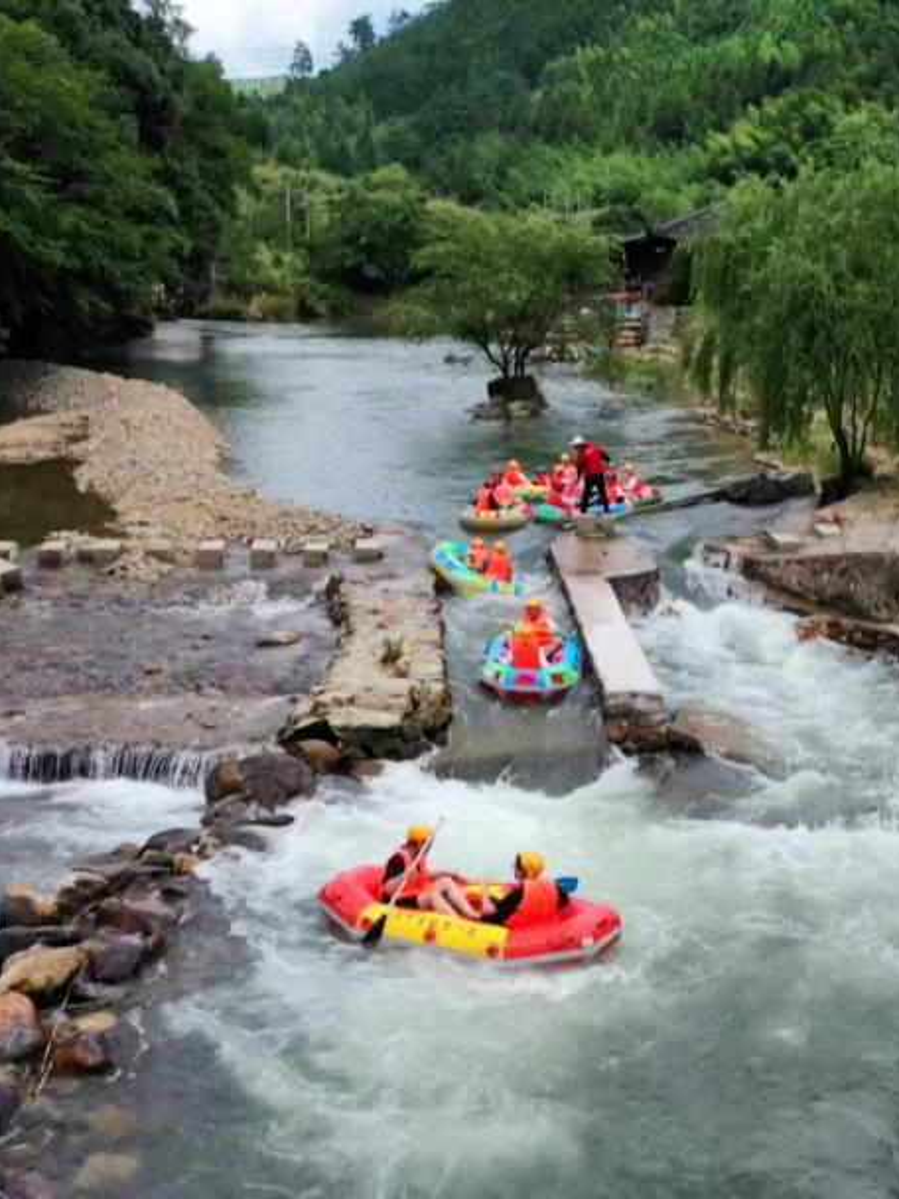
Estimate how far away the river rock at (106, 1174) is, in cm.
719.5
